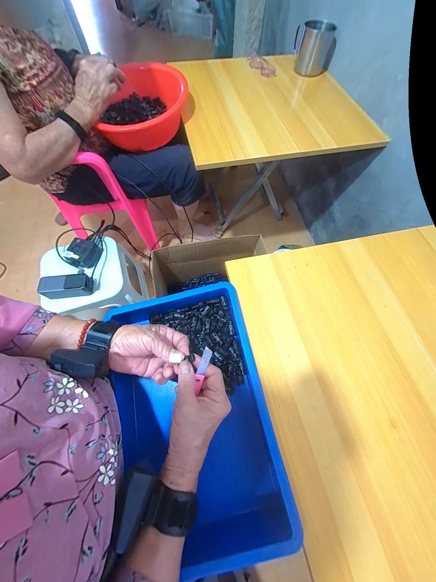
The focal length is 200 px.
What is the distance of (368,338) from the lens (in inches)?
13.92

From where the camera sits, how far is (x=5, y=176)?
1.21 m

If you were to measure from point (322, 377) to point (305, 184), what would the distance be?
1.05m

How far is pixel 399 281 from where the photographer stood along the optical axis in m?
0.41

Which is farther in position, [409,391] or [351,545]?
[409,391]

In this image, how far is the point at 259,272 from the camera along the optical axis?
0.41m

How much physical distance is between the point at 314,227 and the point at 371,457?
3.265 feet

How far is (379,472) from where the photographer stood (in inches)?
11.26

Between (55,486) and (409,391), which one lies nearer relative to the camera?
(55,486)

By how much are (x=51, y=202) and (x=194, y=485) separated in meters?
1.46

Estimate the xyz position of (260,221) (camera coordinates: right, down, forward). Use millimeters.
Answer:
(240, -393, 1139)

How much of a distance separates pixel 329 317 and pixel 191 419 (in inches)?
11.28

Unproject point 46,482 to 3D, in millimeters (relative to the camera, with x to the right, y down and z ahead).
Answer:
(-160, 179, 189)

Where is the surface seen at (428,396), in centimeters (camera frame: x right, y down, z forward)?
(33.8, 17.0, 32.5)

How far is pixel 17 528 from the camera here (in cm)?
15.3

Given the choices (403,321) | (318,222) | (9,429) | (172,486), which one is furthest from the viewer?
(318,222)

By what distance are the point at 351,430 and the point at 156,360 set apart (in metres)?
0.32

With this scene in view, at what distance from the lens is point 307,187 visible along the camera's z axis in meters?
1.05

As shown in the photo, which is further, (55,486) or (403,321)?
(403,321)

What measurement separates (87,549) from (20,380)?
6.53 inches

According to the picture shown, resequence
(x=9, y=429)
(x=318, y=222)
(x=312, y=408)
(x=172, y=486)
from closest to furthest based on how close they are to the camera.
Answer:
(x=9, y=429) → (x=172, y=486) → (x=312, y=408) → (x=318, y=222)

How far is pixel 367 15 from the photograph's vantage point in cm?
59.9

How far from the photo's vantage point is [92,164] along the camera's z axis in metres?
0.57
